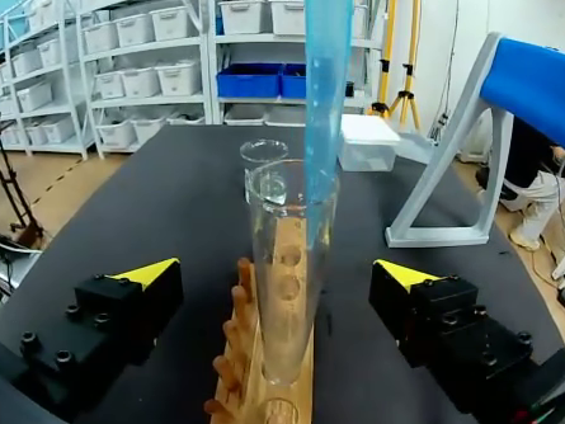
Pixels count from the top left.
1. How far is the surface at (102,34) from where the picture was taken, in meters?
1.36
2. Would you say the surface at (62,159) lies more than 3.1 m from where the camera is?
no
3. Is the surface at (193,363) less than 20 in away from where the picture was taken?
yes
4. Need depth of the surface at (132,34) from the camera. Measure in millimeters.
1412
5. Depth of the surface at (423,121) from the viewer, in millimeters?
2162
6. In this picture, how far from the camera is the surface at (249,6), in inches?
51
